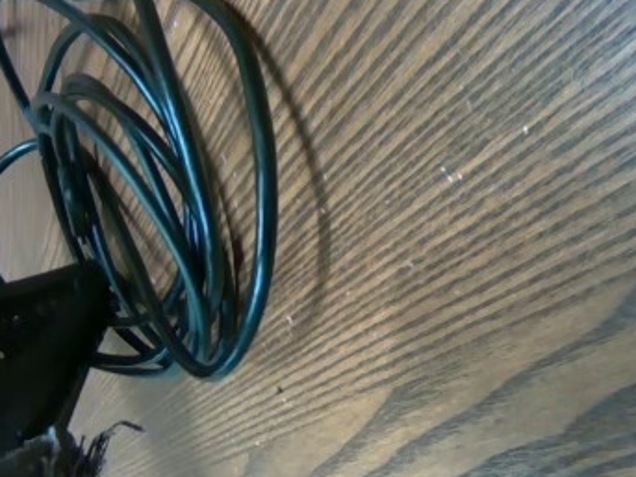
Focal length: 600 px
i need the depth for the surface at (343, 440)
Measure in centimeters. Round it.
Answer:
17 centimeters.
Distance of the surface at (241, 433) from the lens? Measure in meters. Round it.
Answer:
0.23 meters.
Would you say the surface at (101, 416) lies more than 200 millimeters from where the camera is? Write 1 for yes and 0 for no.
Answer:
1
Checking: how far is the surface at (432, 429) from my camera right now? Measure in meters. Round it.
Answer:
0.14 meters.
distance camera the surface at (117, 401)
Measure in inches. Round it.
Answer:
14 inches.
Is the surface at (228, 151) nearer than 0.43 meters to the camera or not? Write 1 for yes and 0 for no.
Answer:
1
